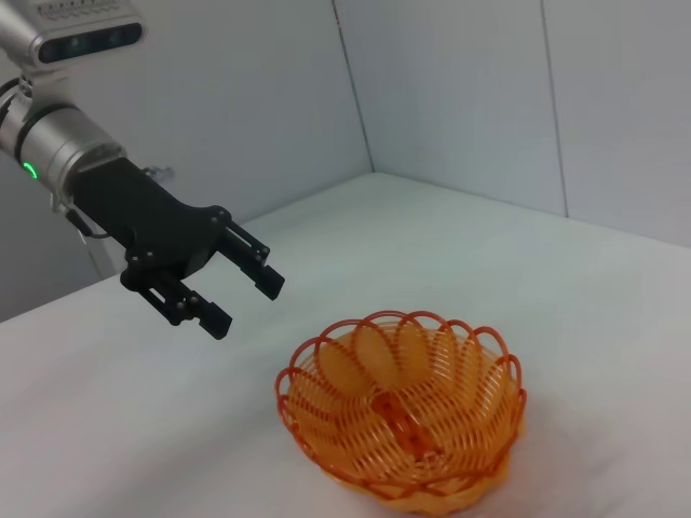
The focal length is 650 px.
Input: How do the basket at (406, 416) and pixel (305, 267) compare, which is closer to the camera?
Output: basket at (406, 416)
Input: How far away from the viewer does pixel (500, 111) sit (cm)? Just the number.
Output: 67.0
Input: How far back from the lens is pixel (239, 116) (cm)? Just the number.
Output: 86.8
Input: Compute the depth of pixel (245, 187) in camera coordinates. (Unit: cm) Just the number.
Output: 89.8
Input: nearer the camera? pixel (84, 354) or pixel (585, 43)
Output: pixel (585, 43)
Input: Checking: how far is pixel (84, 420) from my camera right now (cm)? Just the number.
Output: 53.0
